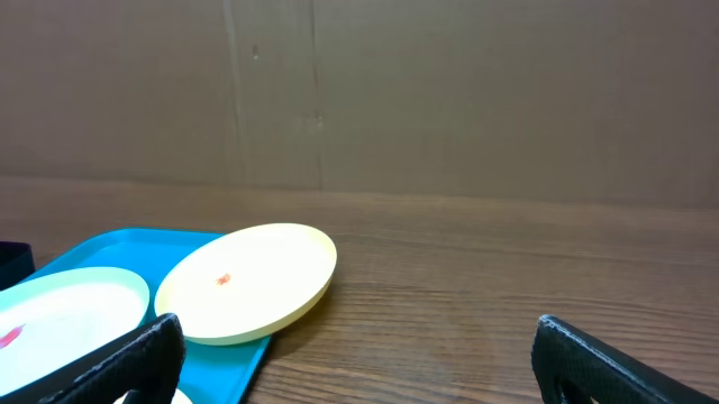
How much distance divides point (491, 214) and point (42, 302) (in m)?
0.564

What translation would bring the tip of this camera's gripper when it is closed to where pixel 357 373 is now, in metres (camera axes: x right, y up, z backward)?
(0.001, -0.109, -0.207)

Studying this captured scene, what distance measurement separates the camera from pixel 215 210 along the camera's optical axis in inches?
23.22

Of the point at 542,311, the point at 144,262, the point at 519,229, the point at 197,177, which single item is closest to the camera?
the point at 542,311

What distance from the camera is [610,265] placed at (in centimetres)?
42.7

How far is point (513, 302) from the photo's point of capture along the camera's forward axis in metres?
0.375

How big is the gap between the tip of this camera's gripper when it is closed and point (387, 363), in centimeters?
24.0

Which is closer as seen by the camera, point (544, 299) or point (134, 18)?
point (544, 299)

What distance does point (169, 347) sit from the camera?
0.289ft

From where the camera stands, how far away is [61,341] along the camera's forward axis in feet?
1.088

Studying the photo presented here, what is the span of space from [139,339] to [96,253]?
0.491 m

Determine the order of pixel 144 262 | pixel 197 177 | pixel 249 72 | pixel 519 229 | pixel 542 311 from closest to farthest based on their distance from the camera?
pixel 542 311 → pixel 144 262 → pixel 519 229 → pixel 249 72 → pixel 197 177

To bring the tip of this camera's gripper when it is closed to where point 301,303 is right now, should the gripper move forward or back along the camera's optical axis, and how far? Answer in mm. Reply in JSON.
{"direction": "forward", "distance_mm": 229}

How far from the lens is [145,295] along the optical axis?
1.184 ft

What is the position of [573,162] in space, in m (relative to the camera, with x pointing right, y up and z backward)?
(0.335, 0.059, -0.559)

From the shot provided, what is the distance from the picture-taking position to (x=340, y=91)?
22.98 inches

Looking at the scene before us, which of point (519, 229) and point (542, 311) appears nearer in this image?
point (542, 311)

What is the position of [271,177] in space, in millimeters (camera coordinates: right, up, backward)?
(-155, 42, -667)

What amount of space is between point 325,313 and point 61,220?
48.6 cm

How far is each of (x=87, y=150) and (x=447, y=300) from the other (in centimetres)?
75.1

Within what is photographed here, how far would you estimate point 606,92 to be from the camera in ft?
1.684

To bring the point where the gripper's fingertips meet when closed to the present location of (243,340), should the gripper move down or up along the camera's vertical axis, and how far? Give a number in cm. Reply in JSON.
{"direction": "down", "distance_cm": 8.3}

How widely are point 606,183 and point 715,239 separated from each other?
143mm

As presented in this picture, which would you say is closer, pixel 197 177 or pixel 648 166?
pixel 648 166

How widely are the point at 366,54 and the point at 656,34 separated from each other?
0.388 m

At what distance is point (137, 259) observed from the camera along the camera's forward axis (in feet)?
1.495

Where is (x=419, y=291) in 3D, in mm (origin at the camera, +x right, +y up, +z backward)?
(69, -98, -395)
